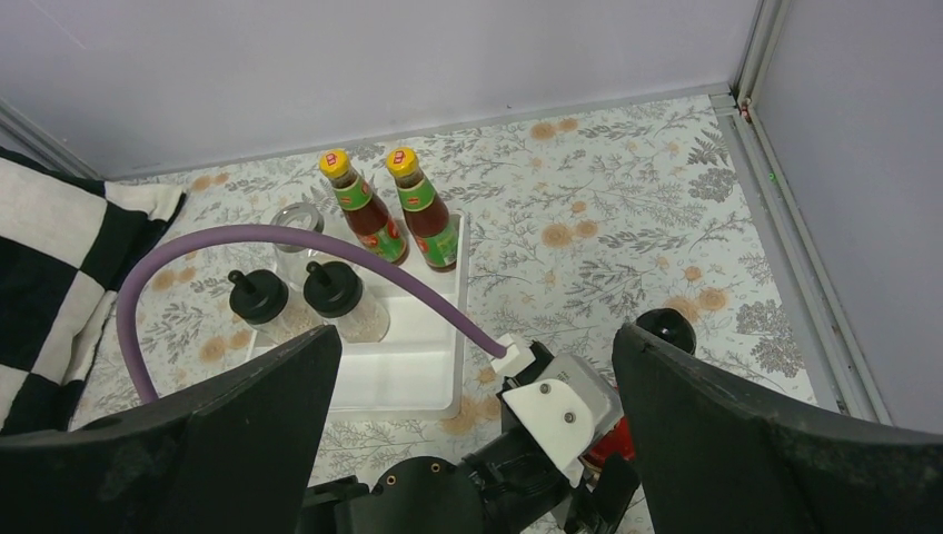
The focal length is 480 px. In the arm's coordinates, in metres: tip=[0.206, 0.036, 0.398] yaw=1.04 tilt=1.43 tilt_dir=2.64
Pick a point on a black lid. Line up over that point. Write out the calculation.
Black lid: pixel (331, 284)
Where the gripper would land: (523, 429)
Gap right in the picture ≈ -0.221 m
Gap up in the picture ≈ 0.205 m
Picture right, in the arm's axes = (cos(yaw), sin(yaw)) = (cos(1.04), sin(1.04)) = (0.506, 0.862)
Picture up, in the arm's axes = (-sin(yaw), cos(yaw)) = (-0.862, 0.506)
Move = gap right · picture right + gap up · picture up = -0.221 · (0.506, 0.862) + 0.205 · (-0.862, 0.506) = (-0.289, -0.087) m
Goal = tip + move = (0.206, 0.036) + (-0.289, -0.087) = (-0.083, -0.051) m
Length of the move = √((-0.289)² + (-0.087)²) = 0.302 m
Lined up before the move (within 0.02 m)? 0.302 ≥ 0.02, so no
